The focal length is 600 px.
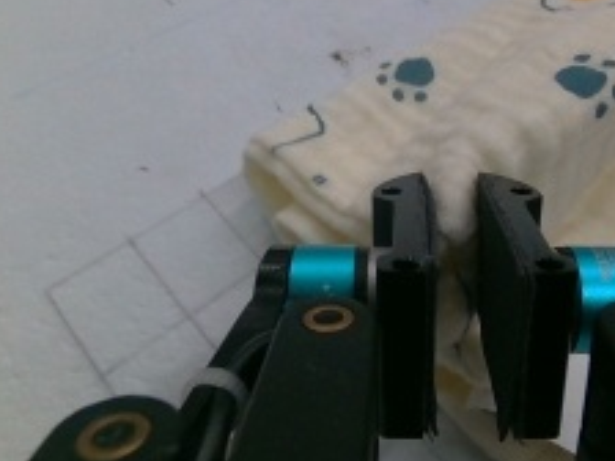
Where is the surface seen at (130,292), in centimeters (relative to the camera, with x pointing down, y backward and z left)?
(1.3, -13.7, 3.8)

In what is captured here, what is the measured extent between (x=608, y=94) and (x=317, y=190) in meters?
0.066

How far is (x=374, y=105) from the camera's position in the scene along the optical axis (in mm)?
129

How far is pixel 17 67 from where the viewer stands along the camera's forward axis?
173 mm

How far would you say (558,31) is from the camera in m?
0.136

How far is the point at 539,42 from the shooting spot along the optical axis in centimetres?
13.4

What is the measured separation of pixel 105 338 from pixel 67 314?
1.0cm

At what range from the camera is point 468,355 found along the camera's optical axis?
0.304 ft

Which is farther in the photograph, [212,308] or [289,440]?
[212,308]

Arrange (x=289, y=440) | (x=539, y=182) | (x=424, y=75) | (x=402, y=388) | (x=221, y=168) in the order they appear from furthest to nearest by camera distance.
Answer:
(x=221, y=168)
(x=424, y=75)
(x=539, y=182)
(x=402, y=388)
(x=289, y=440)

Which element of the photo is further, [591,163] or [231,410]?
[591,163]

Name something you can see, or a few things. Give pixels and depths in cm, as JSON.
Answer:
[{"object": "cloth", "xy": [577, 75], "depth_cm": 12.1}]

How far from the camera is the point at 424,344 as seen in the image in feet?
0.248

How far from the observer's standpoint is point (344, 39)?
18.2cm

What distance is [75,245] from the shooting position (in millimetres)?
143

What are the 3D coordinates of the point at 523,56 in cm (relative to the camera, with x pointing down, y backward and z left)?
(-4.0, -12.9, -4.9)

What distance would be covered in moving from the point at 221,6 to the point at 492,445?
0.491ft

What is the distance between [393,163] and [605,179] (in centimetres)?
5.5
